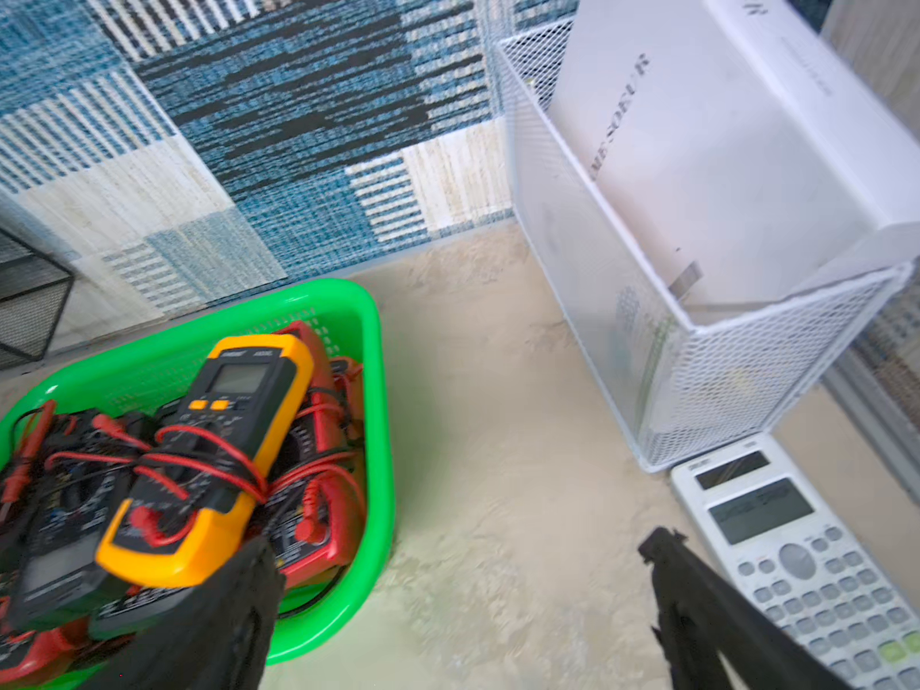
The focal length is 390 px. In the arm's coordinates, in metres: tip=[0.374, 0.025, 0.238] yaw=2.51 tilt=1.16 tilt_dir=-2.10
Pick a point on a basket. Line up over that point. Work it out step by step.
Basket: at (380, 418)
Where the gripper would land: (537, 637)
Offset right in the image ~ -0.086 m
Offset up in the image ~ 0.109 m
Image right, in the arm's axes = (cos(yaw), sin(yaw)) = (cos(2.51), sin(2.51)) = (-0.807, 0.590)
Image up, in the arm's axes = (-sin(yaw), cos(yaw)) = (-0.590, -0.807)
Move = offset right * image right + offset up * image up = -0.086 * (-0.807, 0.590) + 0.109 * (-0.590, -0.807) = (0.005, -0.139) m
Target = tip + move = (0.374, 0.025) + (0.005, -0.139) = (0.379, -0.114) m
Length of the move = sqrt(0.005**2 + (-0.139)**2) = 0.139 m
Already lined up (within 0.02 m)? 0.139 >= 0.02, so no
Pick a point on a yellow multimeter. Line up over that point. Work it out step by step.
Yellow multimeter: at (217, 455)
Where the gripper would land: (537, 637)
Offset right in the image ~ -0.158 m
Offset up in the image ~ 0.069 m
Image right, in the arm's axes = (cos(yaw), sin(yaw)) = (cos(2.51), sin(2.51)) = (-0.807, 0.590)
Image up, in the arm's axes = (-sin(yaw), cos(yaw)) = (-0.590, -0.807)
Move = offset right * image right + offset up * image up = -0.158 * (-0.807, 0.590) + 0.069 * (-0.590, -0.807) = (0.087, -0.149) m
Target = tip + move = (0.374, 0.025) + (0.087, -0.149) = (0.461, -0.124) m
Length of the move = sqrt(0.087**2 + (-0.149)**2) = 0.173 m
Already lined up (within 0.02 m)? 0.173 >= 0.02, so no
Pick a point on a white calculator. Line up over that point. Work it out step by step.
White calculator: at (800, 556)
Where the gripper would land: (537, 637)
Offset right in the image ~ 0.170 m
Offset up in the image ~ 0.037 m
Image right, in the arm's axes = (cos(yaw), sin(yaw)) = (cos(2.51), sin(2.51)) = (-0.807, 0.590)
Image up, in the arm's axes = (-sin(yaw), cos(yaw)) = (-0.590, -0.807)
Move = offset right * image right + offset up * image up = 0.170 * (-0.807, 0.590) + 0.037 * (-0.590, -0.807) = (-0.159, 0.070) m
Target = tip + move = (0.374, 0.025) + (-0.159, 0.070) = (0.215, 0.095) m
Length of the move = sqrt((-0.159)**2 + 0.070**2) = 0.174 m
Already lined up (within 0.02 m)? 0.174 >= 0.02, so no
